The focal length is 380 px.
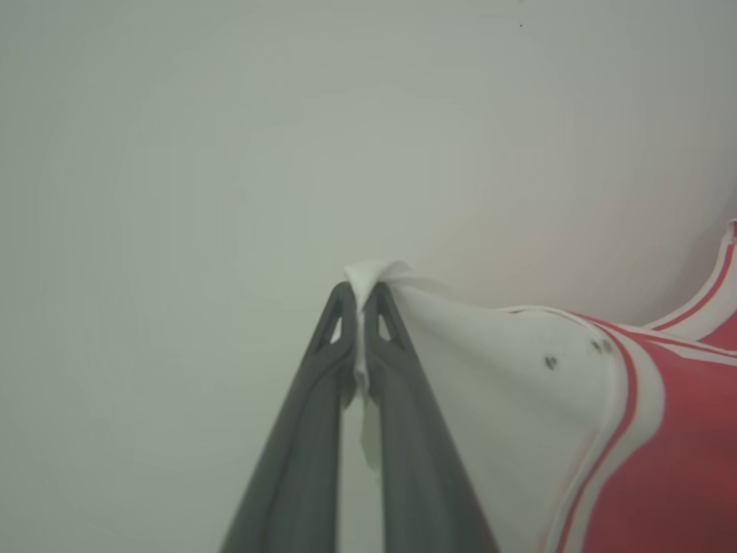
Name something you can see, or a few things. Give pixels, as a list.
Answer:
- garment [695,430]

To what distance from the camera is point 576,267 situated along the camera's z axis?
10.06 inches

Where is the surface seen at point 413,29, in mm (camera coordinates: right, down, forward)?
(30, -162, 238)

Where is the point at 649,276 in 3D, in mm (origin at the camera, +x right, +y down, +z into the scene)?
(201, 0, 258)

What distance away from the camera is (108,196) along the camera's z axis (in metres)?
0.253

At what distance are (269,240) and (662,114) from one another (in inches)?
10.83

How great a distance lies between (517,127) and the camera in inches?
9.46

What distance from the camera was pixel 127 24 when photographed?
23.0cm

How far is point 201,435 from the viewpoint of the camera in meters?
0.281

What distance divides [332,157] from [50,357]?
245 mm

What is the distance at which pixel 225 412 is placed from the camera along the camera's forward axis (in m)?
0.277

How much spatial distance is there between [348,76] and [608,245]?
0.690ft

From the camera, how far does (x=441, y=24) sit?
23.9 cm

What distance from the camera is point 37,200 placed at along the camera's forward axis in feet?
0.817

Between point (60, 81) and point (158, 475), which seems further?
point (158, 475)

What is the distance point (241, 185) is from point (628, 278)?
0.910ft
